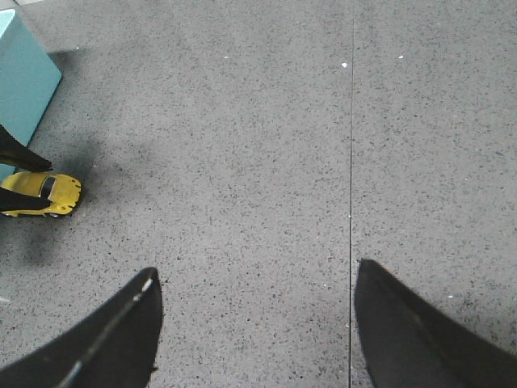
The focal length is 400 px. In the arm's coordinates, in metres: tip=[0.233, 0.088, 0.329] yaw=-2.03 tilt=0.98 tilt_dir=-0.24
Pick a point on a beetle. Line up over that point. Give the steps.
Beetle: pixel (39, 195)
Spot straight below the gripper: (361, 387)
Error right in the image ≈ -0.289 m
Error up in the image ≈ 0.186 m
Image right, in the arm's axes = (cos(yaw), sin(yaw)) = (cos(-2.03), sin(-2.03)) = (-0.443, -0.896)
Image up, in the arm's axes = (-sin(yaw), cos(yaw)) = (0.896, -0.443)
Move = error right × image right + error up × image up = -0.289 × (-0.443, -0.896) + 0.186 × (0.896, -0.443) = (0.295, 0.177) m
New position = tip + move = (0.233, 0.088) + (0.295, 0.177) = (0.528, 0.265) m
Distance to move = √(0.295² + 0.177²) = 0.344 m
Lined up before the move (within 0.02 m)? 0.344 ≥ 0.02, so no
